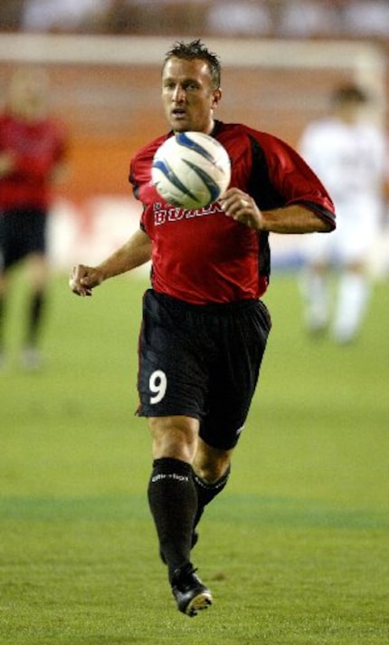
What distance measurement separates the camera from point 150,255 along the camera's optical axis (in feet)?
43.7

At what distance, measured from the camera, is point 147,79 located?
5997cm

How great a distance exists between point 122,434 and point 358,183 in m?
16.2

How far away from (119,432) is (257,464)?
293cm

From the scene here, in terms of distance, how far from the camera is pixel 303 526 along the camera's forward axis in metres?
16.8

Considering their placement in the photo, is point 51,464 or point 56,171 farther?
point 56,171

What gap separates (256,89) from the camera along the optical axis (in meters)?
61.1

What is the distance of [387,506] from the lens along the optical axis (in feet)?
59.9

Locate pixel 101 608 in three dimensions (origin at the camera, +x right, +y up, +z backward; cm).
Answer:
(-37, -113, -1246)

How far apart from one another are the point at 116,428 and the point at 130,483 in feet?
16.0

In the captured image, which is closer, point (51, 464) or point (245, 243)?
point (245, 243)

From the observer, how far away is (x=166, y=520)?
1141 centimetres

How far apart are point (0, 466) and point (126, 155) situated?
36375 millimetres

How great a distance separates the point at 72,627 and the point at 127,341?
2692 cm

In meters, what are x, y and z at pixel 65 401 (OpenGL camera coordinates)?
(-1.13, -0.69, -27.45)

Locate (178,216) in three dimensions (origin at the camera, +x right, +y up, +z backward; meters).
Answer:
(-0.06, 0.42, -12.45)

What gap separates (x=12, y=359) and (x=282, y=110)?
29.0 metres

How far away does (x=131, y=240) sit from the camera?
43.9ft

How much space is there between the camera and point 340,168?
3950 cm

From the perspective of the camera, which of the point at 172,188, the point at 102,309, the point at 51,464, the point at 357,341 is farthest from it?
the point at 102,309

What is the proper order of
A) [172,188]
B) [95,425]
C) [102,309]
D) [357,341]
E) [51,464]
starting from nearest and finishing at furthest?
1. [172,188]
2. [51,464]
3. [95,425]
4. [357,341]
5. [102,309]

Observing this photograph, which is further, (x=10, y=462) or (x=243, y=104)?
(x=243, y=104)

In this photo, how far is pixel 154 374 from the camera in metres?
12.2
